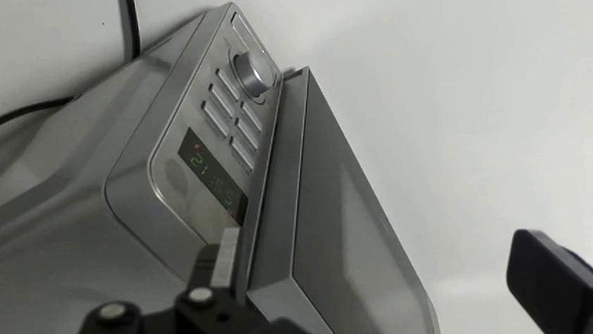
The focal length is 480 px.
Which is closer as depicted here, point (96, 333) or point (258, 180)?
point (96, 333)

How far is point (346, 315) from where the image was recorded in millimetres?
278

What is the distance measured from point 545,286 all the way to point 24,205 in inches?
9.20

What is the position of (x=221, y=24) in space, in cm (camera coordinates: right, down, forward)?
(-5.3, -10.1, 34.4)

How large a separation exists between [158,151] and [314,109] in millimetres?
199

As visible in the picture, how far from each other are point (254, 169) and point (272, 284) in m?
0.086

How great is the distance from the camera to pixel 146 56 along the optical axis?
15.31 inches

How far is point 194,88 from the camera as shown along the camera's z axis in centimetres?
26.5

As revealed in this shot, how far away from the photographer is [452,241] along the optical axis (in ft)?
1.800

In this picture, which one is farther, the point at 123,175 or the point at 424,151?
the point at 424,151

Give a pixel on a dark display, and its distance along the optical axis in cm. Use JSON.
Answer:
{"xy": [213, 175], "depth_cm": 24.9}

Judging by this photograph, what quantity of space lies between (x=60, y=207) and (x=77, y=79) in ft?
0.901

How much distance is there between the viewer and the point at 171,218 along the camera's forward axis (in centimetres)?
20.6

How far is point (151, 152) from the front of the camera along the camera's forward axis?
0.681 feet

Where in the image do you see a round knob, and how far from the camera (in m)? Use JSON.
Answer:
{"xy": [253, 73], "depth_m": 0.331}

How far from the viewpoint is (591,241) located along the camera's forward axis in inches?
21.25

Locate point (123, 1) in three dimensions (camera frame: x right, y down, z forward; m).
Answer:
(-0.145, -0.139, 0.406)

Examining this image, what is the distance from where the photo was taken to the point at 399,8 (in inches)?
15.83

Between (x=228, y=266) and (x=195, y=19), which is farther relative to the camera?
(x=195, y=19)

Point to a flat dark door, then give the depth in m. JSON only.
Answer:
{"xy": [351, 215], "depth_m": 0.376}
